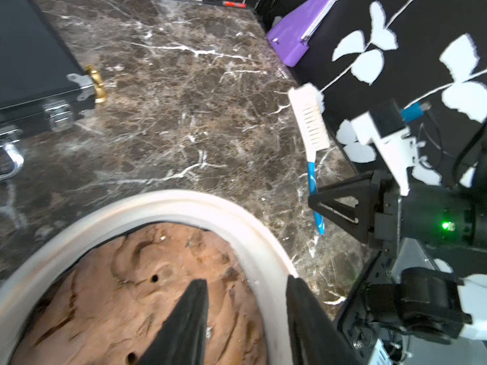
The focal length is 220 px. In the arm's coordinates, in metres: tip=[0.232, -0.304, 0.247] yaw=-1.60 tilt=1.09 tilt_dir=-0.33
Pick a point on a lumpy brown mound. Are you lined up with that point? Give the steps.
Lumpy brown mound: at (115, 298)
Going straight down, the gripper lands at: (153, 299)
Offset right in the picture ≈ -0.045 m
Offset up in the picture ≈ -0.002 m
Picture right, in the arm's axes = (cos(yaw), sin(yaw)) = (cos(-1.60), sin(-1.60)) = (-0.029, -1.000)
Picture up, in the arm's axes = (-sin(yaw), cos(yaw)) = (1.000, -0.029)
Move = offset right × picture right + offset up × picture up = -0.045 × (-0.029, -1.000) + (-0.002) × (1.000, -0.029) = (-0.001, 0.045) m
New position = tip + move = (0.232, -0.304) + (-0.001, 0.045) = (0.231, -0.259) m
Distance to move = √((-0.001)² + 0.045²) = 0.045 m
Lined up (within 0.02 m)? 0.045 ≥ 0.02, so no
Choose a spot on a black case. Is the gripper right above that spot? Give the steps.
Black case: at (7, 61)
Going straight down, the gripper lands at: (153, 299)
Offset right in the picture ≈ -0.207 m
Offset up in the picture ≈ 0.206 m
Picture right, in the arm's axes = (cos(yaw), sin(yaw)) = (cos(-1.60), sin(-1.60)) = (-0.029, -1.000)
Picture up, in the arm's axes = (-sin(yaw), cos(yaw)) = (1.000, -0.029)
Move = offset right × picture right + offset up × picture up = -0.207 × (-0.029, -1.000) + 0.206 × (1.000, -0.029) = (0.212, 0.201) m
New position = tip + move = (0.232, -0.304) + (0.212, 0.201) = (0.444, -0.103) m
Distance to move = √(0.212² + 0.201²) = 0.292 m
Lined up (within 0.02 m)? 0.292 ≥ 0.02, so no
